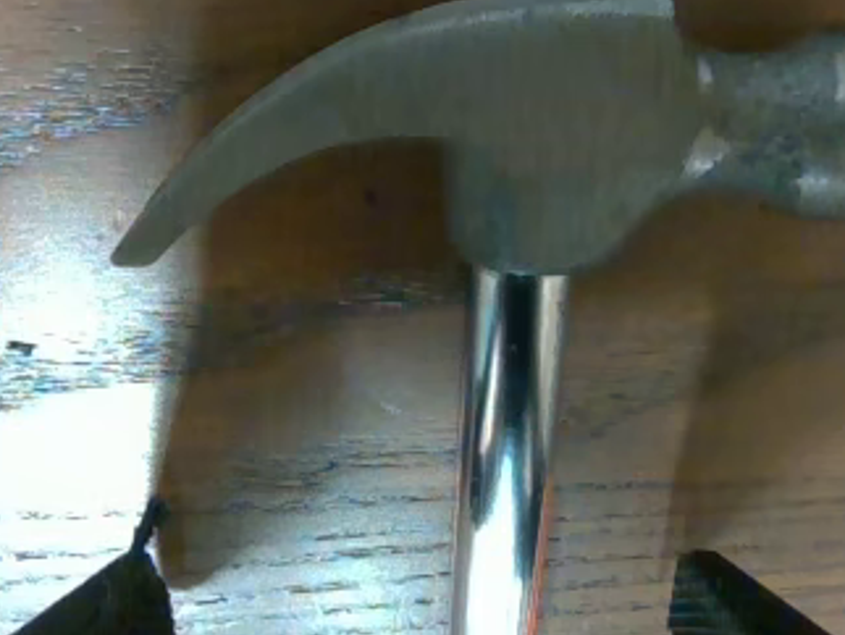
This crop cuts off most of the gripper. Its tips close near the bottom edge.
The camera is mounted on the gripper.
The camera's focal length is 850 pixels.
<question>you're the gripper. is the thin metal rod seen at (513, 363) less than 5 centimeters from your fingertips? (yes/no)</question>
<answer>Yes.</answer>
